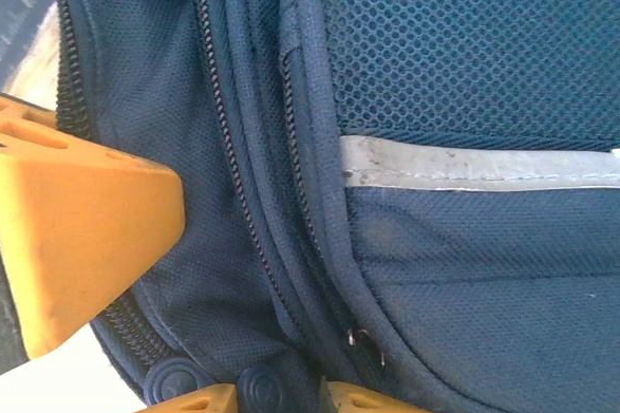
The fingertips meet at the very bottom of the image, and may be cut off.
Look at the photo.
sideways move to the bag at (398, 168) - Right 2.1cm
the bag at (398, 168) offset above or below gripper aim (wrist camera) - Up 5.2cm
